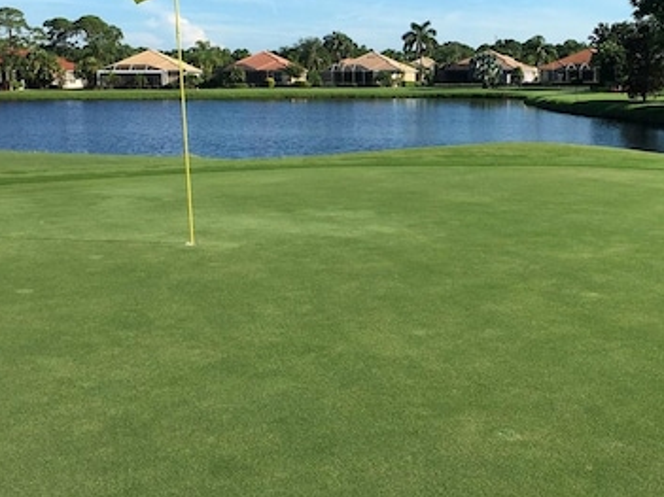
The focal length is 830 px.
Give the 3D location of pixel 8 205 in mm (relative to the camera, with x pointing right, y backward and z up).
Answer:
(-4352, -11907, 614)

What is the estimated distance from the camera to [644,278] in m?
6.72

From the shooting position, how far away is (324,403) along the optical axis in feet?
14.5

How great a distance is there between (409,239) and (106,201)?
5.21 m

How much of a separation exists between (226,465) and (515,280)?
12.0 feet

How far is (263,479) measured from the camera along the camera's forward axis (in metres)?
3.70

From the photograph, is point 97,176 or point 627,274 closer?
point 627,274

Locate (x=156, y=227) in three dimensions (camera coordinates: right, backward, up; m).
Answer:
(-1.97, -9.74, 0.25)

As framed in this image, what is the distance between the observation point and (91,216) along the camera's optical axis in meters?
10.6

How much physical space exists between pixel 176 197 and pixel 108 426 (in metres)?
8.13

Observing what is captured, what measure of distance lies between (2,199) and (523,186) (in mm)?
7784

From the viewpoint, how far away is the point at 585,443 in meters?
3.83

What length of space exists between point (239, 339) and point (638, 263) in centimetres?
380

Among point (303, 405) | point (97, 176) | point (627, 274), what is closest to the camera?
point (303, 405)

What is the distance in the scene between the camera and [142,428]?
430cm

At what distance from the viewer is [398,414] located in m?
4.24

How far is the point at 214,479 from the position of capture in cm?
373

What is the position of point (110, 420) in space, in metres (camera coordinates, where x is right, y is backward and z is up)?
(-1.10, -4.41, -0.86)

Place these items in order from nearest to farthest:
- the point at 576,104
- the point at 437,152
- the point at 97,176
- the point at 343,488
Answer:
the point at 343,488
the point at 97,176
the point at 437,152
the point at 576,104

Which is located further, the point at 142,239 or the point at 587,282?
the point at 142,239

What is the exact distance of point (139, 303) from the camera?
6.55 meters

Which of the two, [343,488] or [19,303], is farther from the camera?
[19,303]

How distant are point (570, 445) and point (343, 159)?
1664 centimetres
